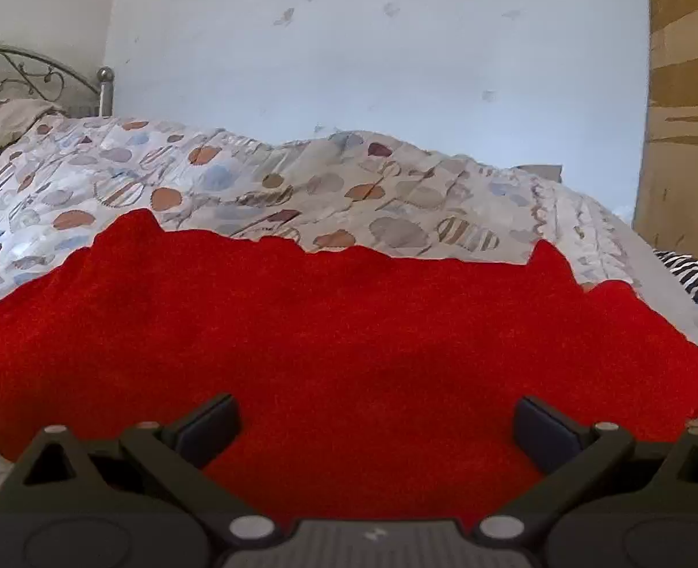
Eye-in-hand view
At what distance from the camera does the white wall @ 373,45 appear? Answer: 1390 mm.
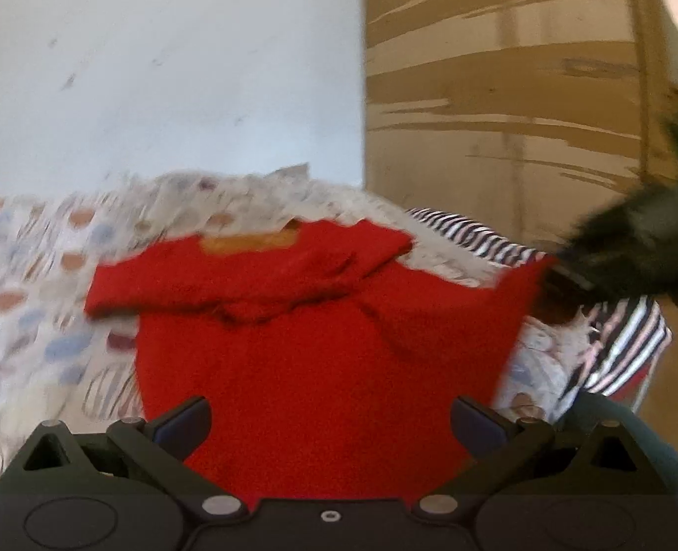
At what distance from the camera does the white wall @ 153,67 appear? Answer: 1277 mm.
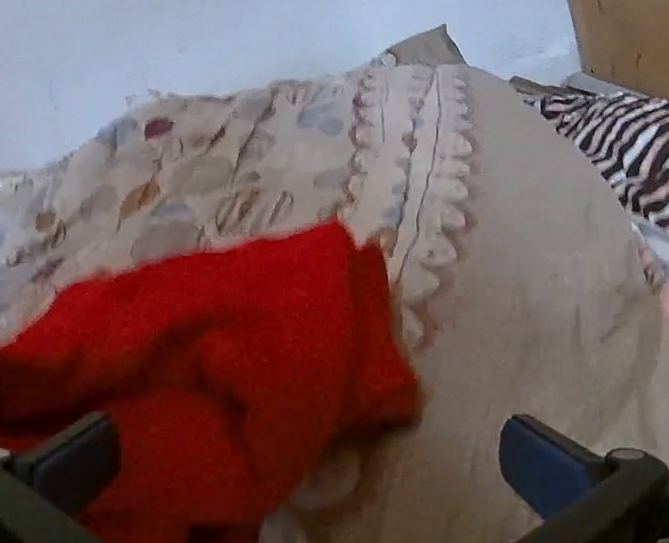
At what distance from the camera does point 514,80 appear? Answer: 1346 mm.
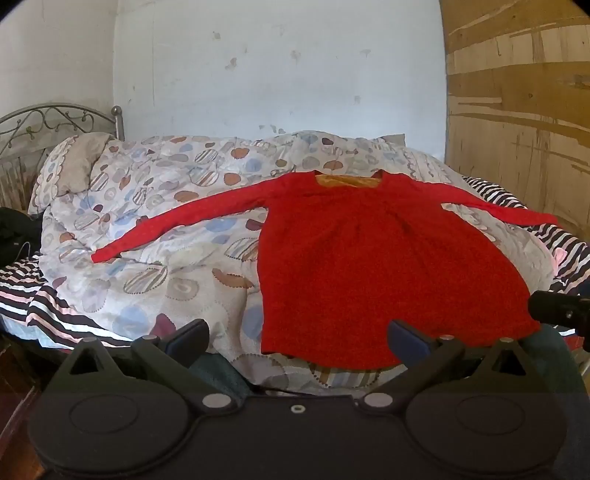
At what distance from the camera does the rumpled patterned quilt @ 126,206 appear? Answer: 654 mm.
